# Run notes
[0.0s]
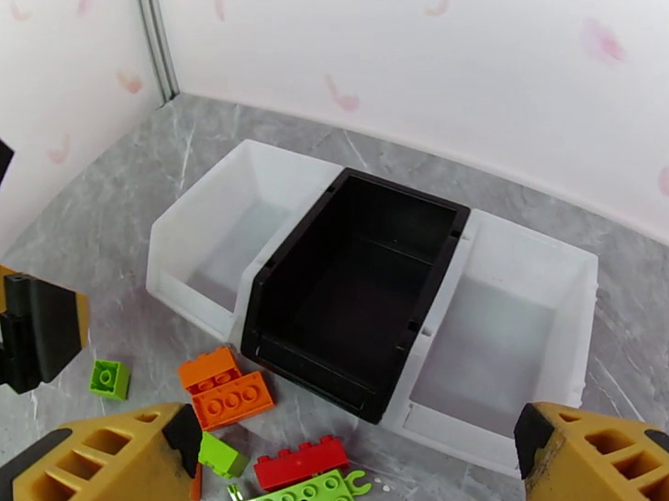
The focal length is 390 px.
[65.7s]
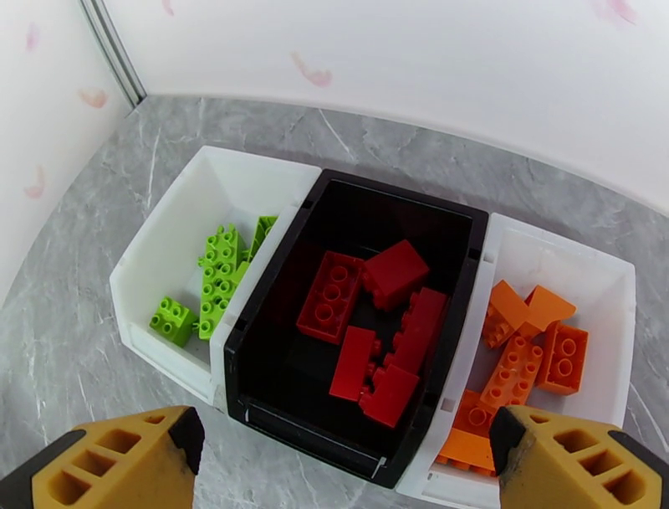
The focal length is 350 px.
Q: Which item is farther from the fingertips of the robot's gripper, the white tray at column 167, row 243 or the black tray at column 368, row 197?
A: The white tray.
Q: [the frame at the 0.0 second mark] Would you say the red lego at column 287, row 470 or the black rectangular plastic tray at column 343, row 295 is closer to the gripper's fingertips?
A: The red lego.
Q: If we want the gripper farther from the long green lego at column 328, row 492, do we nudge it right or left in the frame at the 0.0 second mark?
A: Right.
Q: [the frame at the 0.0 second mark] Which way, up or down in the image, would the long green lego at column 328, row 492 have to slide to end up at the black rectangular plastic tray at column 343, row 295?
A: Up.
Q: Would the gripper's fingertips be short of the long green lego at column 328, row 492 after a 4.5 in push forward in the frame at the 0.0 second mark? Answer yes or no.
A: No.
